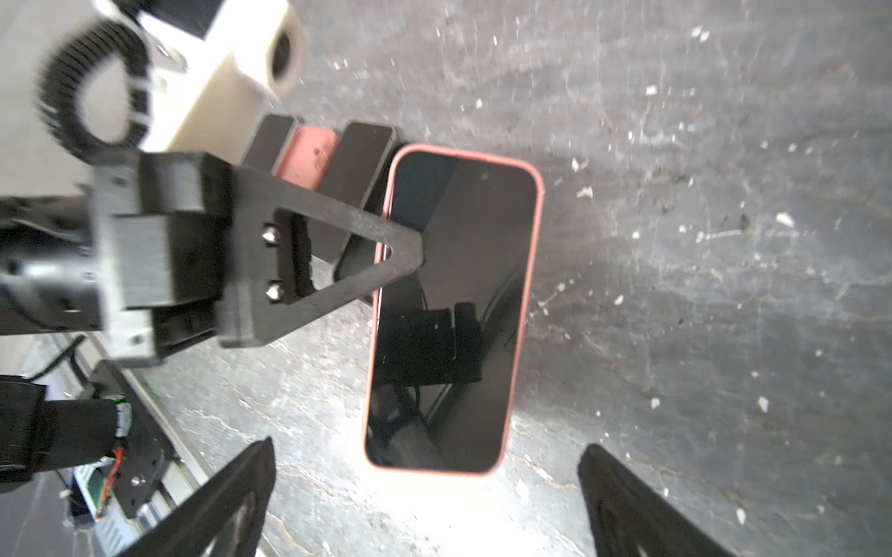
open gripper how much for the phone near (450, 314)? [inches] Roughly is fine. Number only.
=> 3
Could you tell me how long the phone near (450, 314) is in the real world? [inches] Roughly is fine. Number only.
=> 6
